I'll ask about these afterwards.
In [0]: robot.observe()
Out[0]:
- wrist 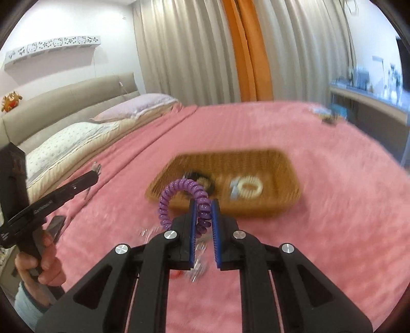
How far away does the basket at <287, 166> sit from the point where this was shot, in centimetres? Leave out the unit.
29.3

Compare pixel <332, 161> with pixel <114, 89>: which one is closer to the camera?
pixel <332, 161>

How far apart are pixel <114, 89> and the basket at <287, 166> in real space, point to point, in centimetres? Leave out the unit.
173.5

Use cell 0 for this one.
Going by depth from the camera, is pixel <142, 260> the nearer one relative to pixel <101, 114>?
yep

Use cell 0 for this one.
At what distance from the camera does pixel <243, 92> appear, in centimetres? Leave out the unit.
182.7

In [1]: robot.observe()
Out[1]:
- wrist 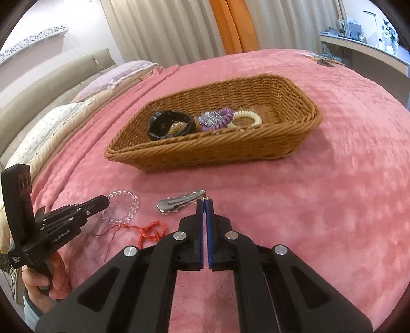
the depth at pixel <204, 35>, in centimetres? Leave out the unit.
137.4

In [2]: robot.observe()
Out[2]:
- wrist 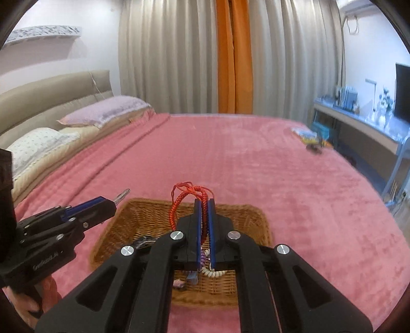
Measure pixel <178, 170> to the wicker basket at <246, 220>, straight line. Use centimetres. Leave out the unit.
31.2

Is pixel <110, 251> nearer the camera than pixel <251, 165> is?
yep

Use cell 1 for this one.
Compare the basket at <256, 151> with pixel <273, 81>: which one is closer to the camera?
basket at <256, 151>

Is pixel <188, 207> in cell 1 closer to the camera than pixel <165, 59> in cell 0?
yep

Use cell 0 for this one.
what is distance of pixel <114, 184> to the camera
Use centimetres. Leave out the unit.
46.9

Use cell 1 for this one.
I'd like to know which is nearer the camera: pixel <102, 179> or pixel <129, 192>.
pixel <129, 192>

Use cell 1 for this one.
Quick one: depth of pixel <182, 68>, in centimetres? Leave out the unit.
108.3

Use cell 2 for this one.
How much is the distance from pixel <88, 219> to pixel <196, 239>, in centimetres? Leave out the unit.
10.3

